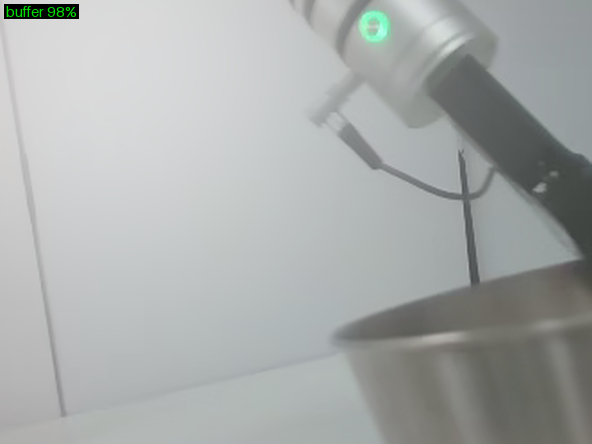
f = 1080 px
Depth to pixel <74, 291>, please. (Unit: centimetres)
90.6cm
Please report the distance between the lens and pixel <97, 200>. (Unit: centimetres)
91.3cm
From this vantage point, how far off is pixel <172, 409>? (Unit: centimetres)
86.9cm
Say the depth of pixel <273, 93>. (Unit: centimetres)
96.7cm
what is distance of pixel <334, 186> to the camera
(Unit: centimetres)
98.8cm
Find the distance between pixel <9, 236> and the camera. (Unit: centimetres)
89.4cm
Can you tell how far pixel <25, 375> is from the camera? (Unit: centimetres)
89.7cm
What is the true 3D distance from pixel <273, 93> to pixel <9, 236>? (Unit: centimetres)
25.3cm
